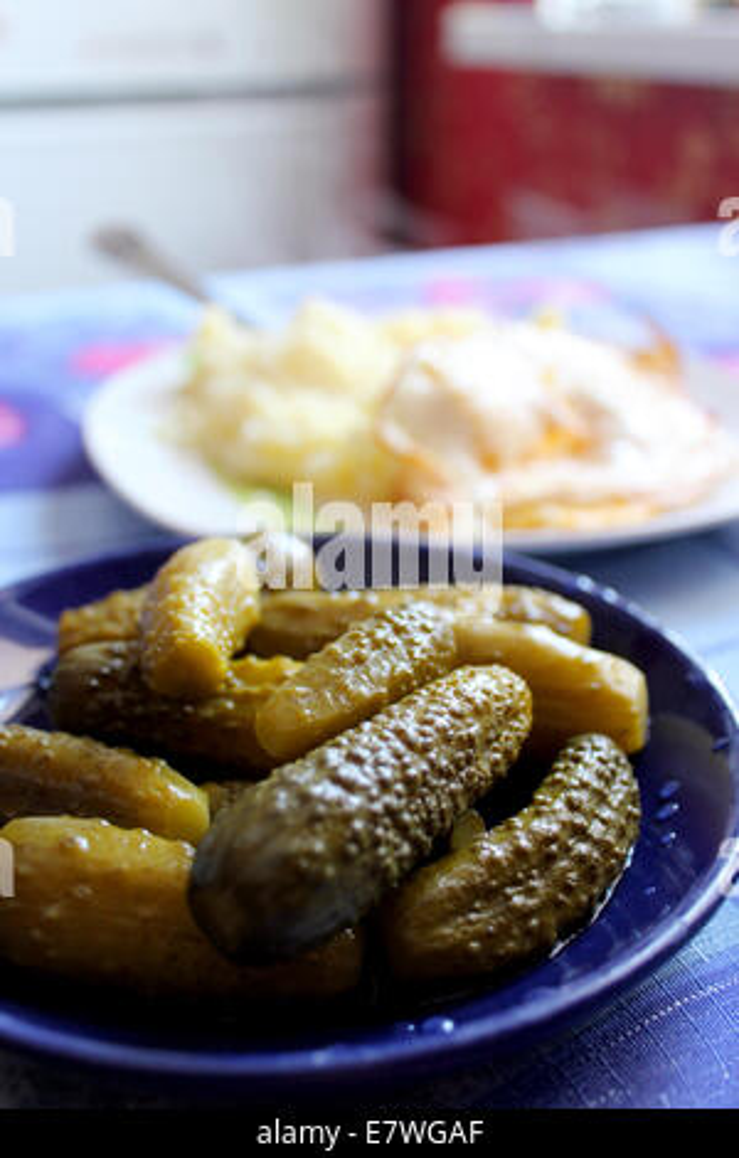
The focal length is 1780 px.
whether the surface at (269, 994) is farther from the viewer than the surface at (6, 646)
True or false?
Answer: False
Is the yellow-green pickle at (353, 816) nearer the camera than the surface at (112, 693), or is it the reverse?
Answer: The yellow-green pickle at (353, 816) is nearer.
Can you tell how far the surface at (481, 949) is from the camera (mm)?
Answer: It's 383 millimetres away.
